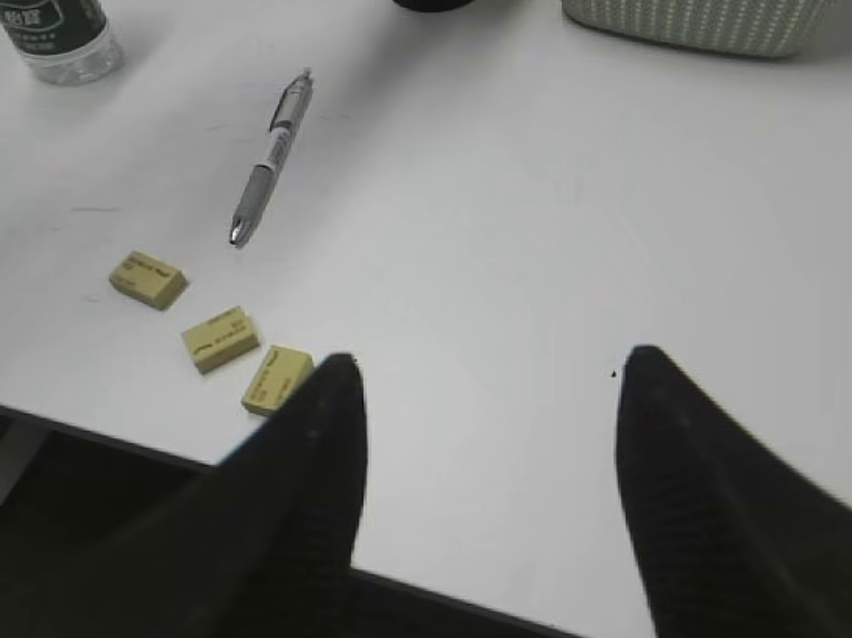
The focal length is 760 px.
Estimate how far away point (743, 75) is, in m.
0.480
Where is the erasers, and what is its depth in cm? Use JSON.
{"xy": [220, 339], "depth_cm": 36.7}
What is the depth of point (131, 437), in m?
0.350
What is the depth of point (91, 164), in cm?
45.2
